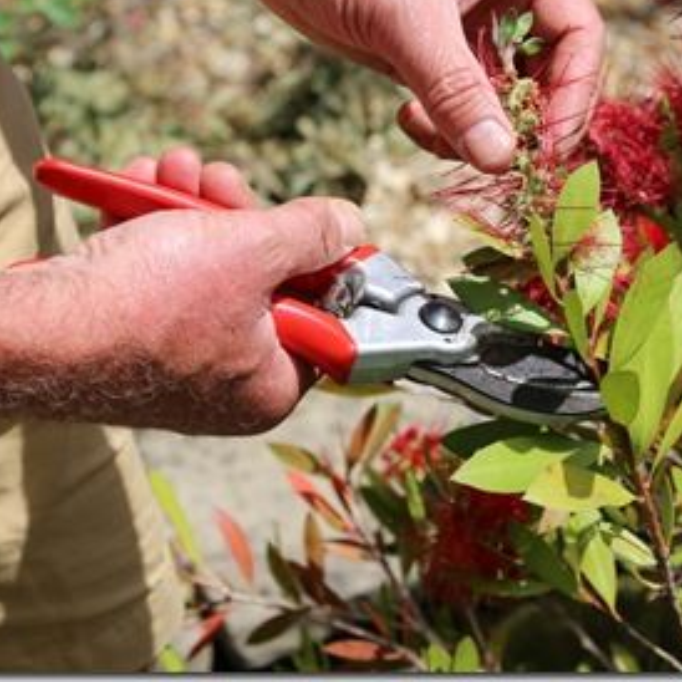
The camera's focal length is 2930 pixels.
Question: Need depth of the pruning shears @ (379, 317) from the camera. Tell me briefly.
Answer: Seen from the camera, the pruning shears @ (379, 317) lies at a depth of 97.5 cm.

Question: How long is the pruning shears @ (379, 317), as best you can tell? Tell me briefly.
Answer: The overall length of the pruning shears @ (379, 317) works out to 20.2 cm.

